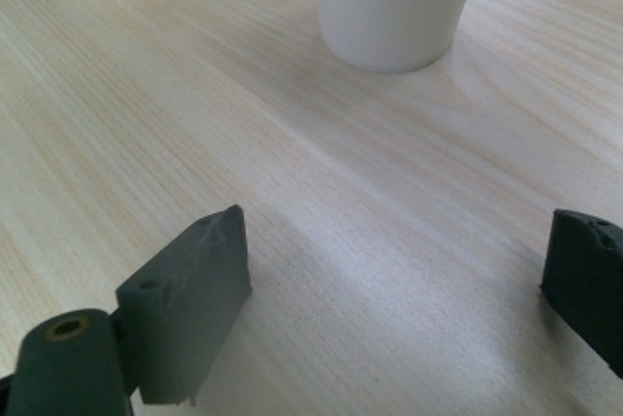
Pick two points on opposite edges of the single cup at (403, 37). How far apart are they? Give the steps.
True size ≈ 4.9 cm
Edge pixels: (322, 37), (452, 37)
Size in the image = 452 - 322 = 130 px
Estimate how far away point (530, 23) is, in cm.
15.9
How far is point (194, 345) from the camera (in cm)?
6.7
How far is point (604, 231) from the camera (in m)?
0.074
